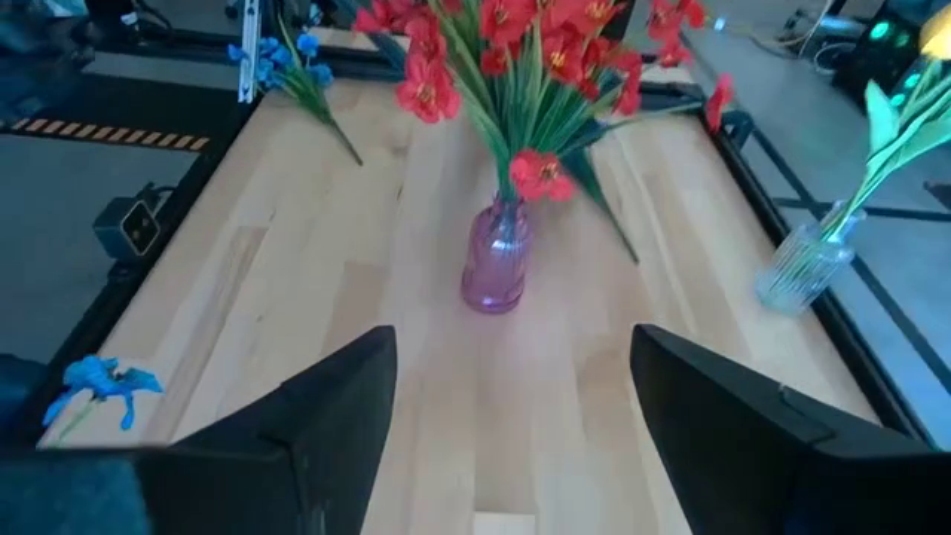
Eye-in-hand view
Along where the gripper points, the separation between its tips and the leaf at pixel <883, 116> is 29 cm.
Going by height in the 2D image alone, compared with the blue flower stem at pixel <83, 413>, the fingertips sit higher.
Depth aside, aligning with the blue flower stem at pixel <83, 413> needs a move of 32 cm to the left and 19 cm down.
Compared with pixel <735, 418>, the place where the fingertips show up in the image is higher.
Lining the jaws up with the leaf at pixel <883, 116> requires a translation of 30 cm to the right and 3 cm up.
